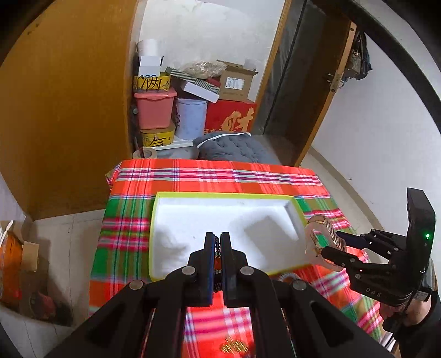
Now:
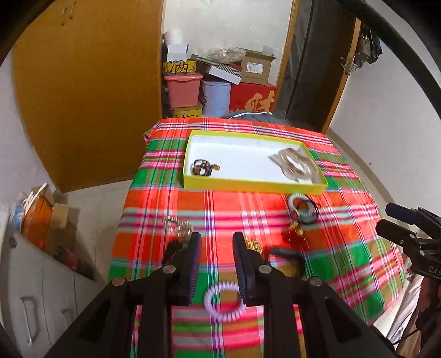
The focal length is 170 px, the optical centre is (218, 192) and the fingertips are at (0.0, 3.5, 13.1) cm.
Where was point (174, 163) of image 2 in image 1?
[138, 241]
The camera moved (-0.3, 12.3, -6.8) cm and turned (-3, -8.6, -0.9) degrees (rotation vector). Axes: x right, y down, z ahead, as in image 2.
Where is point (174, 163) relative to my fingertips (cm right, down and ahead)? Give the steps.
Same point in image 1: (138, 241)
Lens distortion: too large to triangulate
Estimated depth ≈ 33.2 cm
Right of the camera ≈ -8.9 cm
Down from the camera ≈ -5.8 cm
Offset = (right, down, depth) - fingertips = (-8.9, -5.8, 33.2) - (0.0, 3.5, 13.1) = (-8.9, -9.3, 20.1) cm
Between the fingers? no
